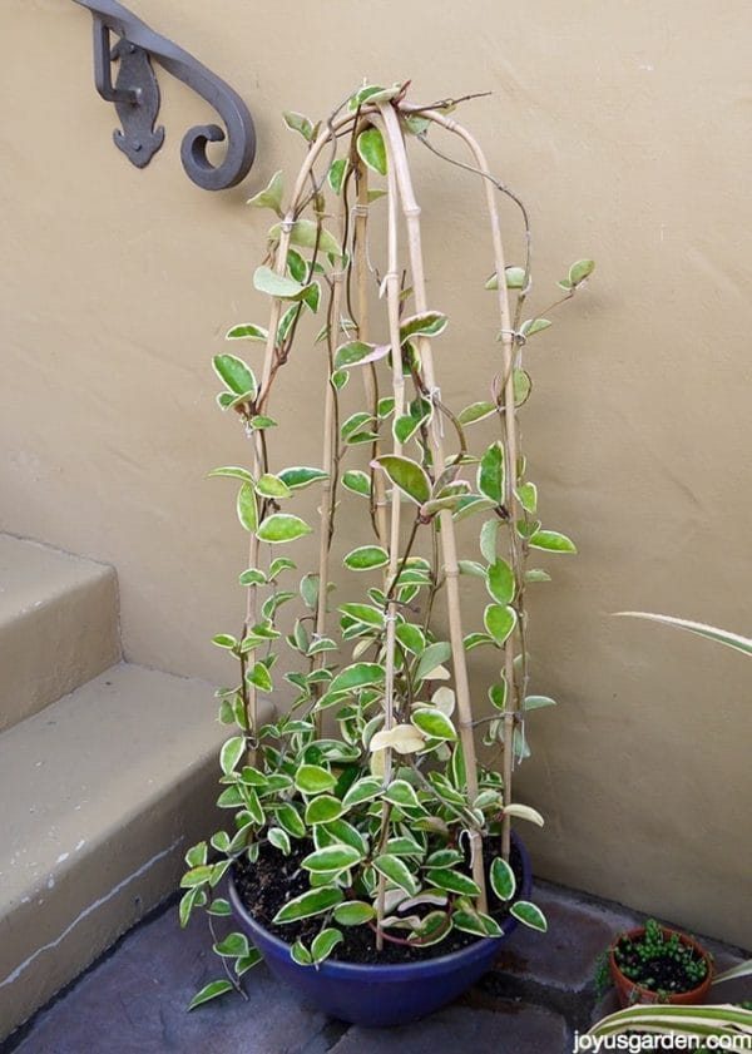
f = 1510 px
(1) Depth reading at the blue ceramic pot at (380, 981)?
Options: 3.0 ft | 5.9 ft | 1.6 ft | 11.6 ft
Solution: 5.9 ft
(2) I need the actual distance from the bamboo stake at (395, 496) to the potted plant at (384, 663), not the on-screen one.
Options: 0.9 ft | 0.4 ft
Solution: 0.9 ft
(3) Estimate the distance from the camera to the bamboo stake at (395, 496).
Options: 8.7 ft | 2.3 ft | 3.6 ft | 5.6 ft
Solution: 5.6 ft
(4) Where along the depth axis is the surface at (642, 384), counting from the camera?
Options: 4.2 ft | 6.2 ft
Solution: 6.2 ft
